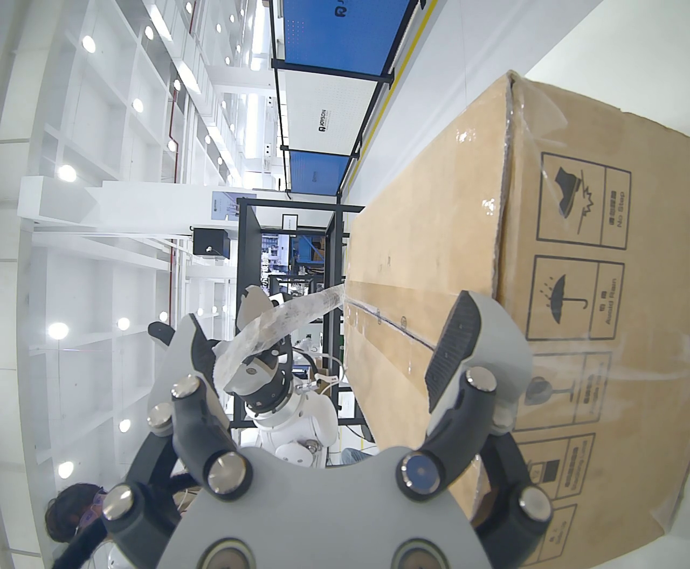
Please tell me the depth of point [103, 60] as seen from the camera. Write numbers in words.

Three hundred one centimetres

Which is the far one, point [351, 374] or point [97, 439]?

Point [97, 439]

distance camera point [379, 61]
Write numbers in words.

Two hundred four centimetres

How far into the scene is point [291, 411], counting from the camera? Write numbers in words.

Thirty-three centimetres

